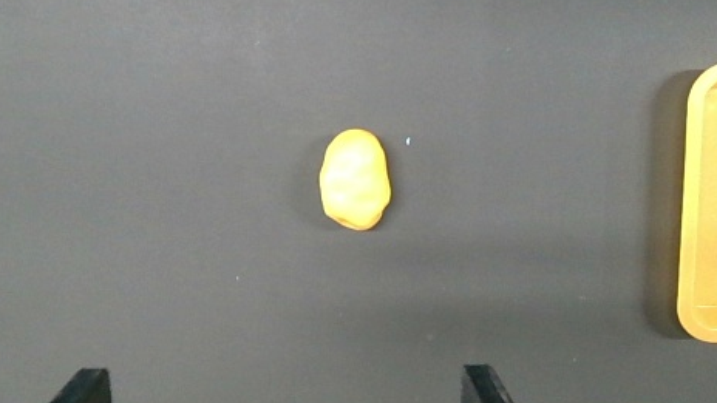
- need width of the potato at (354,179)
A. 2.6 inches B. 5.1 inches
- A
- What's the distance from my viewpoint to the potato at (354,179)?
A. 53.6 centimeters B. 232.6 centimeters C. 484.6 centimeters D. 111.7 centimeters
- A
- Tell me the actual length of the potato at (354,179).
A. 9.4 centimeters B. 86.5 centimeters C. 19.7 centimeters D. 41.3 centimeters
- A
